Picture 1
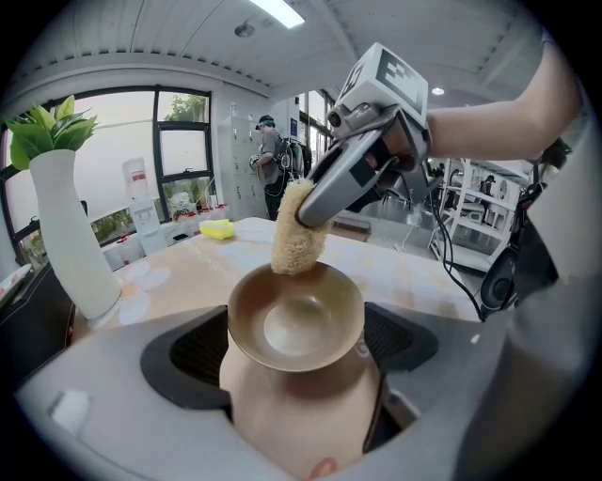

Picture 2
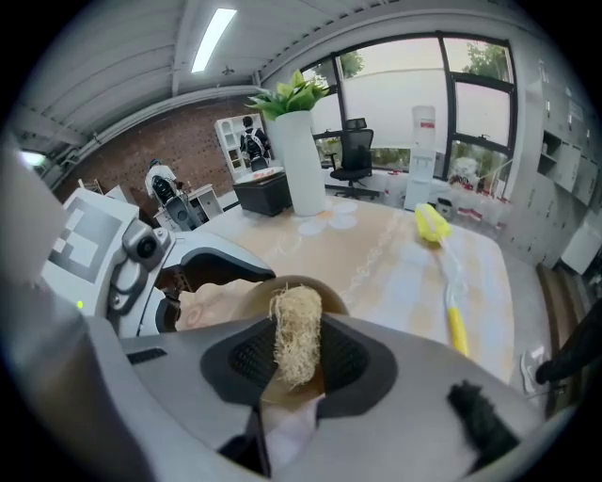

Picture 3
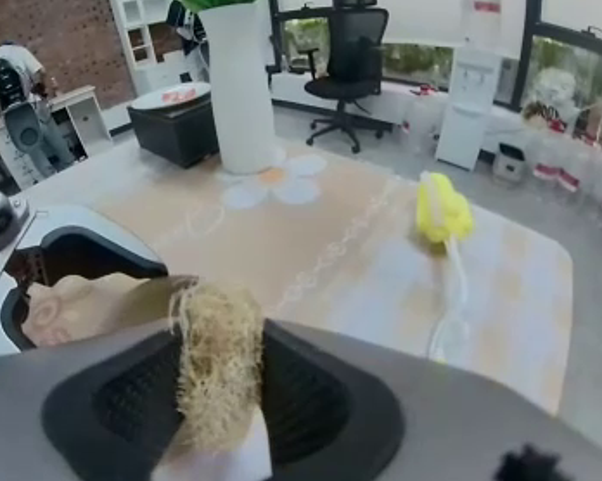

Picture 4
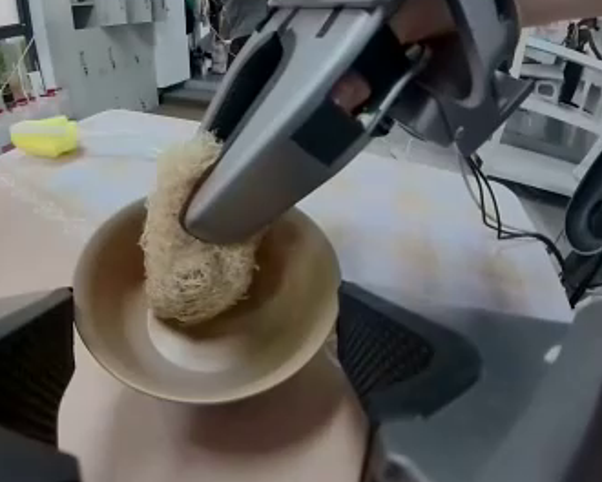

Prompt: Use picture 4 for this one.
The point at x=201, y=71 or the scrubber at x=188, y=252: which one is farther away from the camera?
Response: The more distant is the point at x=201, y=71.

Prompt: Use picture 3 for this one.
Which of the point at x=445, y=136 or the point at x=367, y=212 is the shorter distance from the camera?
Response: Should be the point at x=367, y=212.

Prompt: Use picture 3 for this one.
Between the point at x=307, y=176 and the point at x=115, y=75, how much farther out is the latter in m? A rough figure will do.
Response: Something like 1.84 metres.

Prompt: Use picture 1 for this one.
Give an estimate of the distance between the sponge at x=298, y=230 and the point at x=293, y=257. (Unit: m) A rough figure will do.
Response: About 0.03 metres apart.

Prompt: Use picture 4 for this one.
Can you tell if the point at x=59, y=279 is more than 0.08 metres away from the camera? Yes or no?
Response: Yes.

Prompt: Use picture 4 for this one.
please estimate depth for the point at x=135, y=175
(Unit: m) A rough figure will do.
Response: Roughly 0.23 metres from the viewpoint.

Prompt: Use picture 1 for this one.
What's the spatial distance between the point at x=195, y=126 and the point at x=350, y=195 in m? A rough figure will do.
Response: Approximately 3.00 metres.

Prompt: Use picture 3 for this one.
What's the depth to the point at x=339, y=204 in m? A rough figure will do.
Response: Approximately 0.33 metres.

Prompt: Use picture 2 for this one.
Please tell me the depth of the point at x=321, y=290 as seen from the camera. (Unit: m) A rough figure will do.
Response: Depth: 0.13 metres.

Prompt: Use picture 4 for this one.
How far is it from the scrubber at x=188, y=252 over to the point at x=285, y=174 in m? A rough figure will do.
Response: It comes to 0.06 metres.

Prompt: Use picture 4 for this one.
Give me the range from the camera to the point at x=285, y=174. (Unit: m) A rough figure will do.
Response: Close to 0.10 metres.

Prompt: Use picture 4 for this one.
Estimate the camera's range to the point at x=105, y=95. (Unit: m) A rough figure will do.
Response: 1.60 metres or so.

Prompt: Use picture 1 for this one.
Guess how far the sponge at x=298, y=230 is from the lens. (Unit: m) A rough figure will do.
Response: It's about 0.13 metres away.

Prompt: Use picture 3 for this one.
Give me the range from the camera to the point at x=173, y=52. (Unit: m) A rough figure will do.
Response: 2.46 metres from the camera.

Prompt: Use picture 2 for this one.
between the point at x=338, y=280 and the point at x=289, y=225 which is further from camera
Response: The point at x=289, y=225 lies farther out.

